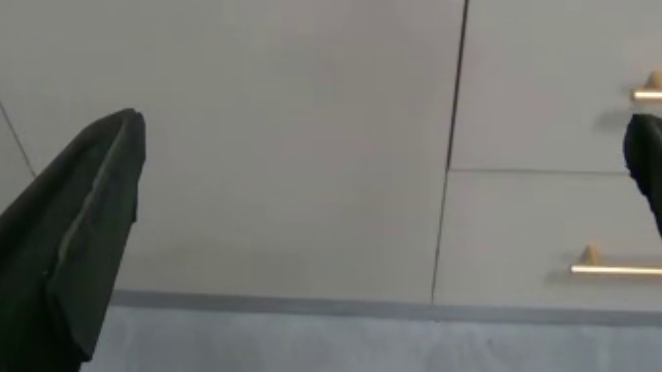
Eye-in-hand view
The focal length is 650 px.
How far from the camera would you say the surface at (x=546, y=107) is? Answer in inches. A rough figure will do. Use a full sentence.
The distance between the lens and the surface at (x=546, y=107) is 22 in.
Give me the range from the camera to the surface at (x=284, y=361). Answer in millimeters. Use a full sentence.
From the lens, the surface at (x=284, y=361) is about 792 mm away.
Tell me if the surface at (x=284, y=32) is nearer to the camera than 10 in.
No.
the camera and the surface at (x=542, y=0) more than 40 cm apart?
Yes.
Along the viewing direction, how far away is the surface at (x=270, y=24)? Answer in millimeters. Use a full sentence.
The range from the camera to the surface at (x=270, y=24) is 505 mm.
